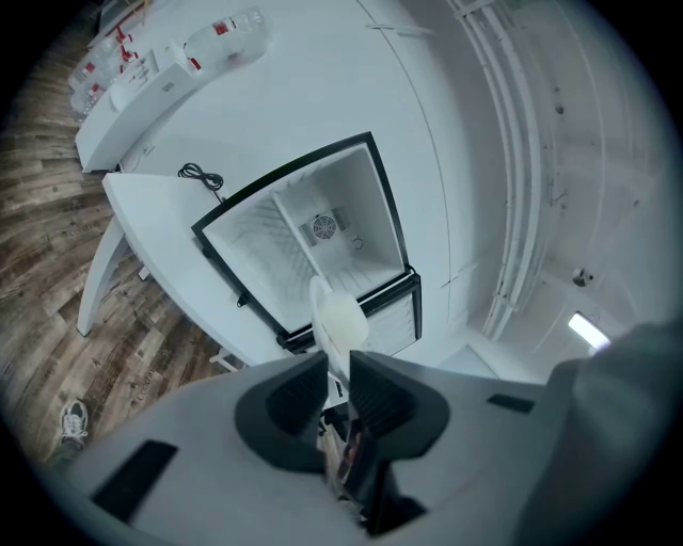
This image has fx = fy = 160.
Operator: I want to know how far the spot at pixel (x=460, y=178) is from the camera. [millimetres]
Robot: Somewhere near 1071 mm.
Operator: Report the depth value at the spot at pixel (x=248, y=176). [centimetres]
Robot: That's 56.9 cm.
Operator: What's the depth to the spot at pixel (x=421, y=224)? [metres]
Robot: I'd say 1.164 m.
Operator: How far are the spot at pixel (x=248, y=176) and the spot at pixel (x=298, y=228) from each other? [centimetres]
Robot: About 35.5 cm.
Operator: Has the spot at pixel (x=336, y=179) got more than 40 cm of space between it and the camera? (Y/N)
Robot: Y
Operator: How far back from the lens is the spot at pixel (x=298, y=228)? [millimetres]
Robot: Depth: 545 mm.
